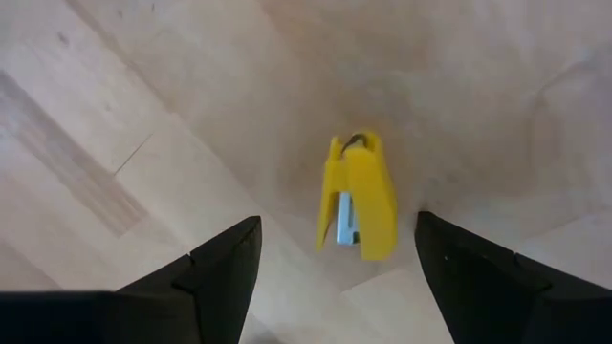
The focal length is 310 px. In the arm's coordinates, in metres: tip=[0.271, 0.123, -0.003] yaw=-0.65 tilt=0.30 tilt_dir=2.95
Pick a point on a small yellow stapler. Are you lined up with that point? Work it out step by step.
Small yellow stapler: pixel (358, 186)
Spot straight below the gripper: (337, 226)
Error right in the picture ≈ 0.007 m
Error up in the picture ≈ 0.023 m
Picture right, in the arm's axes = (cos(yaw), sin(yaw)) = (cos(-0.65), sin(-0.65)) = (0.796, -0.605)
Picture up, in the arm's axes = (-sin(yaw), cos(yaw)) = (0.605, 0.796)
Move = error right × picture right + error up × picture up = 0.007 × (0.796, -0.605) + 0.023 × (0.605, 0.796) = (0.019, 0.014) m
Goal = tip + move = (0.271, 0.123) + (0.019, 0.014) = (0.290, 0.137) m
Length of the move = √(0.019² + 0.014²) = 0.024 m
Lined up (within 0.02 m)? 0.024 ≥ 0.02, so no
